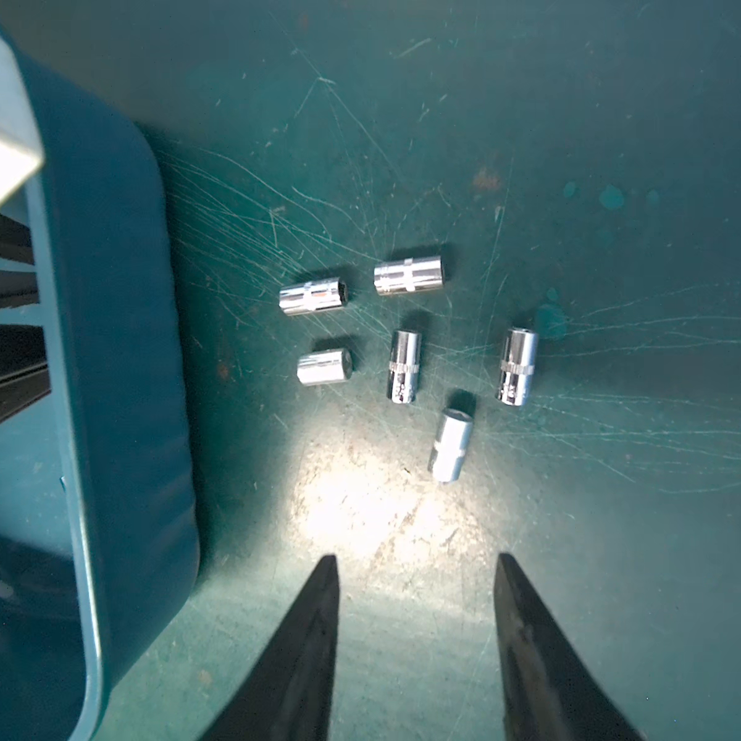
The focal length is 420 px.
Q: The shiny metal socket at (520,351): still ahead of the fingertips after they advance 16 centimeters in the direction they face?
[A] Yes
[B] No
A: B
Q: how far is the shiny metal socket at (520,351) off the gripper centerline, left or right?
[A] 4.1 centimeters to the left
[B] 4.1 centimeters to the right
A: B
